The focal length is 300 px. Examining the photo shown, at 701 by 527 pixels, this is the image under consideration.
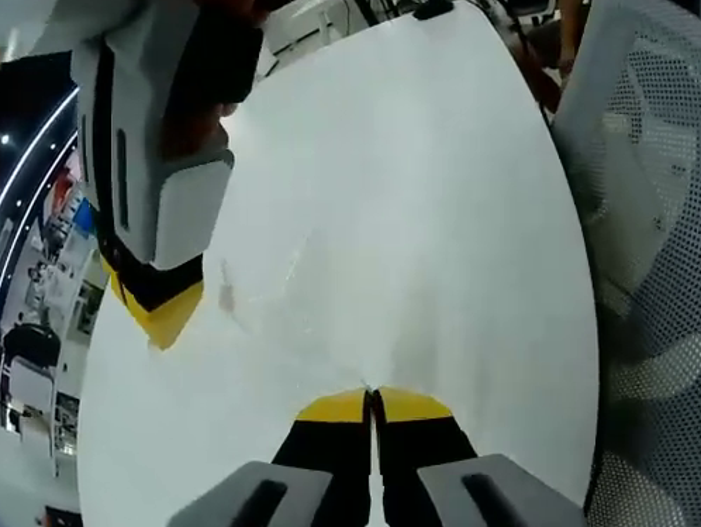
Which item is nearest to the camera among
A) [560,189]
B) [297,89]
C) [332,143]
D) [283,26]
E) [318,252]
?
[560,189]

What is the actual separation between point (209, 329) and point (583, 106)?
1.504 feet

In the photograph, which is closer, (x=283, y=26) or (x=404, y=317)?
(x=404, y=317)

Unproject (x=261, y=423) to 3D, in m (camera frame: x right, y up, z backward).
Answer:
(-0.085, -0.149, -0.241)

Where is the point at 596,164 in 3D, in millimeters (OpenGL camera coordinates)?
(188, 75, -162)

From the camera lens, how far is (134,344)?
0.46 metres

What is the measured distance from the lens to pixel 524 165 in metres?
0.22

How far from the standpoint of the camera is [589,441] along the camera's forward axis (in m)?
0.11

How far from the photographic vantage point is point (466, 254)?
218 mm

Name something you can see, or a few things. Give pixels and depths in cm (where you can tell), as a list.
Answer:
- clear plastic zip bag (296, 292)
- broad white table (444, 193): 25.3 cm
- white mesh-backed office chair (697, 264)

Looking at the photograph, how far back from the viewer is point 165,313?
0.279 ft

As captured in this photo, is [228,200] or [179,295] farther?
[228,200]

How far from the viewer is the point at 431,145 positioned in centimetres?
28.7

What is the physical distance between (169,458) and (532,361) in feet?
1.42

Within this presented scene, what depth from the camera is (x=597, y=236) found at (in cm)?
16.8

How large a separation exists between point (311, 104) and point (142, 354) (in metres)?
0.54

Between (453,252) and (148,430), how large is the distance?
1.613ft

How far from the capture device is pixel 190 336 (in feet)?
1.17
